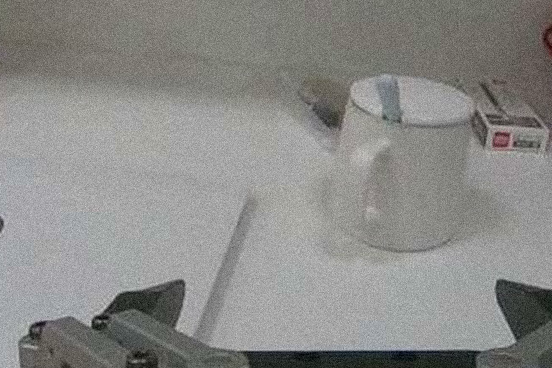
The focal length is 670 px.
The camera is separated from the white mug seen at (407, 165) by 42 centimeters.
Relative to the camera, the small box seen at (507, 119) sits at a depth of 63 centimeters.
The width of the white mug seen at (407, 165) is 9 centimeters.
